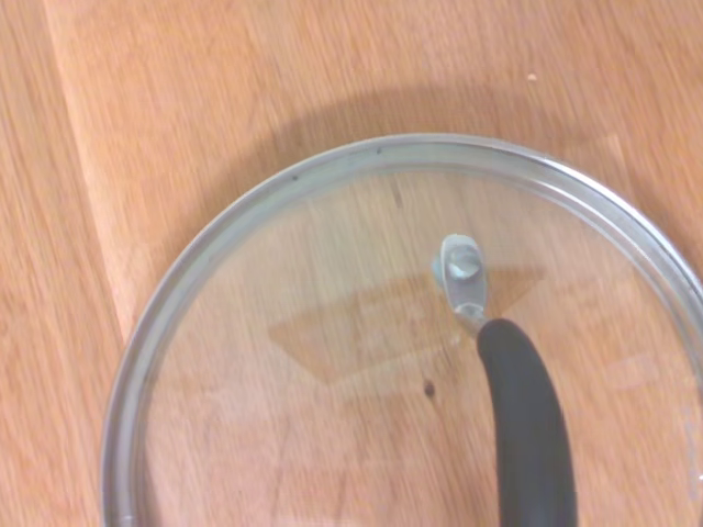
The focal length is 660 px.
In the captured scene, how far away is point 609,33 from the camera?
21.0cm

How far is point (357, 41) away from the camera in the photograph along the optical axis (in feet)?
0.67

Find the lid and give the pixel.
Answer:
(331, 362)

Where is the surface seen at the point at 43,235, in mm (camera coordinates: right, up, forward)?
(-88, 9, 185)

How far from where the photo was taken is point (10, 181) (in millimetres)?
185

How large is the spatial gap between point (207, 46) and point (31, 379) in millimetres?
107

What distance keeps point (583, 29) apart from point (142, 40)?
0.14 m

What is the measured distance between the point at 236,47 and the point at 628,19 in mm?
124

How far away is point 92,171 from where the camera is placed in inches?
7.42

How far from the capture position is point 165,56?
196 mm

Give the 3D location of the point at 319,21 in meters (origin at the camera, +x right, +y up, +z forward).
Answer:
(-0.013, 0.076, 0.204)

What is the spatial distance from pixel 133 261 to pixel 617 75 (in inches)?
6.23

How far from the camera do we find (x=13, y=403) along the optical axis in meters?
0.18

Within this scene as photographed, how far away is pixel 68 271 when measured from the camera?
7.25 inches

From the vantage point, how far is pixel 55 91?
190 mm
